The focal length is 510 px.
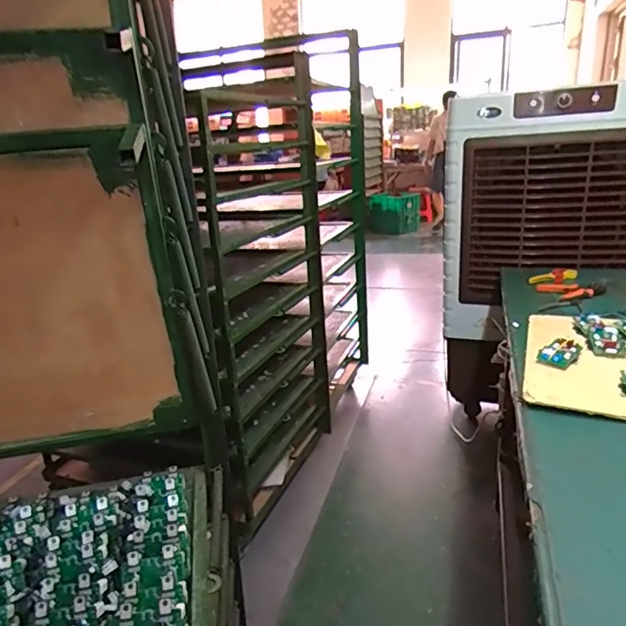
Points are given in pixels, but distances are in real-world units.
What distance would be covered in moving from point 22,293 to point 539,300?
128.2 cm

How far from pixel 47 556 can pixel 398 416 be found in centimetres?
177.3

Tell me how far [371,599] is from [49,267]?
47.70 inches

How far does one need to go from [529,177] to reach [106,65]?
4.831 feet

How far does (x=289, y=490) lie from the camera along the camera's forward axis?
5.954 ft

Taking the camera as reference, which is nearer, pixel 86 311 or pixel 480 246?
pixel 86 311

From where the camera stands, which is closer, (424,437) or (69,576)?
(69,576)

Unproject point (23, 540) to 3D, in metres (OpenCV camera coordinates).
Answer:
(-0.437, 0.343, 0.754)

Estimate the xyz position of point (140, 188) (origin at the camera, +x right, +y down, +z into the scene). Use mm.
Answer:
(-244, -176, 711)

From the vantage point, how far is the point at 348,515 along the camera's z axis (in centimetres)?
173.2

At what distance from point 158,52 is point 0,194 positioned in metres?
0.31

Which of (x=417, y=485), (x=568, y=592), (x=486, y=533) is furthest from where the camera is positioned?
(x=417, y=485)

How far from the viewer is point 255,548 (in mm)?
1550

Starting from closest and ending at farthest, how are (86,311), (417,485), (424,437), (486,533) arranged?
(86,311) < (486,533) < (417,485) < (424,437)

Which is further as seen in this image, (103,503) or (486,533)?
(486,533)

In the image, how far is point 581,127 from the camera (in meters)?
1.65

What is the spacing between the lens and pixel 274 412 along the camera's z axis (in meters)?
1.73

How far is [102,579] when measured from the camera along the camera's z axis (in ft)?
2.31

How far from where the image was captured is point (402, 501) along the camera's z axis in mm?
1791

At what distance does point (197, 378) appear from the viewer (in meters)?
0.91

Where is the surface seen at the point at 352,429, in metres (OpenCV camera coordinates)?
(0.171, 0.504, 2.184)

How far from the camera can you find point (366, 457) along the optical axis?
2.02 meters

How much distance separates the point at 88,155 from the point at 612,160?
164.4 centimetres
